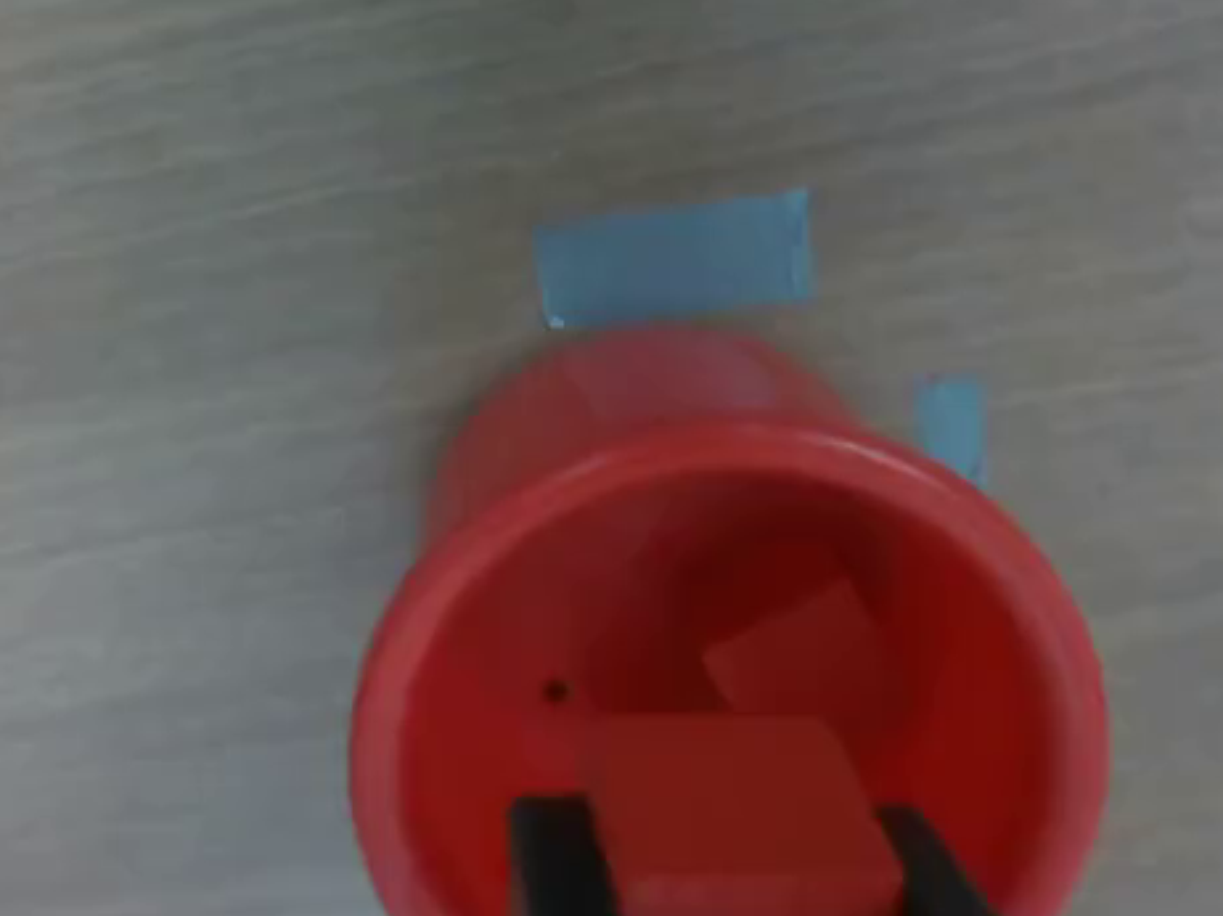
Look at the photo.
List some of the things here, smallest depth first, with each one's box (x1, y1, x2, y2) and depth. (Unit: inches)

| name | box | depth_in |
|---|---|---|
| blue tape piece | [535, 188, 813, 328] | 10.3 |
| blue tape piece | [916, 376, 987, 487] | 10.5 |

